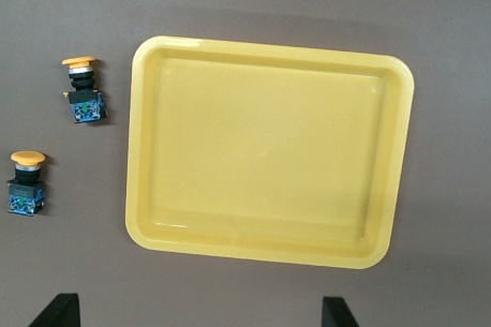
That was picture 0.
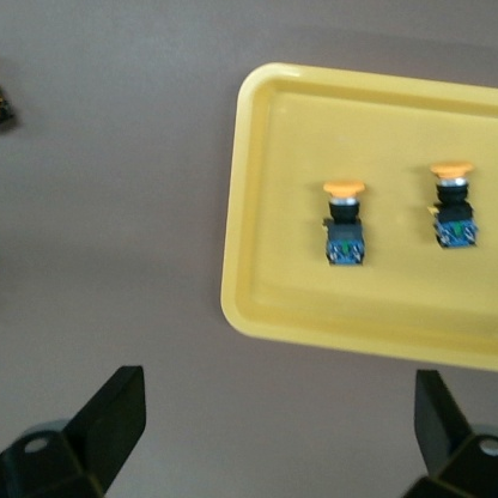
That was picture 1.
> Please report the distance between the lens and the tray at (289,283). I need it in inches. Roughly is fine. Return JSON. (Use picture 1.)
{"value_in": 19}
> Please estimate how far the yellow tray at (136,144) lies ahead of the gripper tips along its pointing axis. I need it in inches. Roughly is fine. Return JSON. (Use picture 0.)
{"value_in": 14}
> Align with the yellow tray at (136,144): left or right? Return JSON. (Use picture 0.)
{"value": "left"}
